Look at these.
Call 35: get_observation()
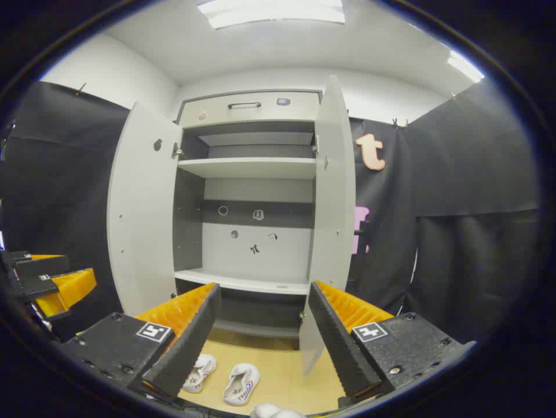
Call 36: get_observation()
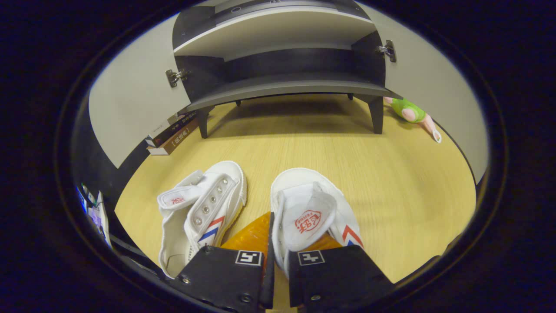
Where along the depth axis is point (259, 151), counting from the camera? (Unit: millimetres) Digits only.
285

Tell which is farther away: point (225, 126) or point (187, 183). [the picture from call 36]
point (225, 126)

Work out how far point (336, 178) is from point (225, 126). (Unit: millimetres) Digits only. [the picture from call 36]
358

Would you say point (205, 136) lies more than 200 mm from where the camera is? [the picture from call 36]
yes

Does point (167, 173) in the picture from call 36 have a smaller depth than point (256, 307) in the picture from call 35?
yes

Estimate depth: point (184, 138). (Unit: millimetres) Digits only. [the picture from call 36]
401

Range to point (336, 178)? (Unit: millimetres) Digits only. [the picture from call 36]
211

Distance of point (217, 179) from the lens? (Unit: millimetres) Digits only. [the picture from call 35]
815

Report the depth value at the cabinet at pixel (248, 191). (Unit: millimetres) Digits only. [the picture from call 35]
807

